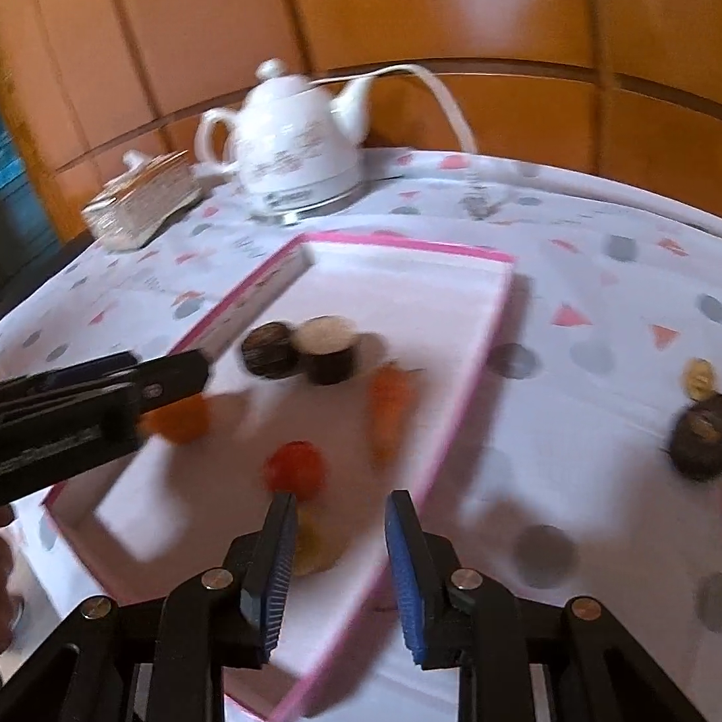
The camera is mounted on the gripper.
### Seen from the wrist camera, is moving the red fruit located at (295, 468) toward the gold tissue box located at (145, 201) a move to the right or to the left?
Left

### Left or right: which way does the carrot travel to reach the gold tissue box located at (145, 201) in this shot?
Left

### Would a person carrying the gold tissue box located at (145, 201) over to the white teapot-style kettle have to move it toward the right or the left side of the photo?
Right

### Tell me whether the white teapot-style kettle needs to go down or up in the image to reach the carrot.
Down

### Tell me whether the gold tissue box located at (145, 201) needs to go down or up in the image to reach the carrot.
Down

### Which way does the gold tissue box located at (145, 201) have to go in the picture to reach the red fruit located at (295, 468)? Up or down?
Down

